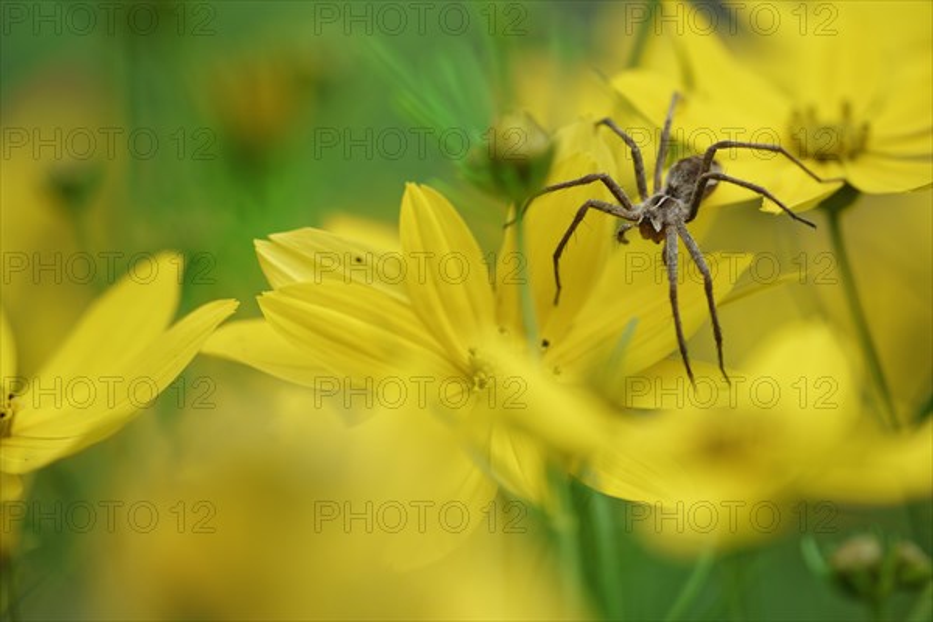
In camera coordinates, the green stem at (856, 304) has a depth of 26.3 cm.
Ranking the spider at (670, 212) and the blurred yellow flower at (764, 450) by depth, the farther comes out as the spider.
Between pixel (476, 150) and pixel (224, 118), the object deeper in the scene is pixel (224, 118).
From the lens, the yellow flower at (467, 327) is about 24.5 cm away.
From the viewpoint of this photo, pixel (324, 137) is 34.1 cm away.
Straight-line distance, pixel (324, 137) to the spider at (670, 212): 9.1 cm.
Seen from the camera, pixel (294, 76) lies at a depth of 34.3 cm.
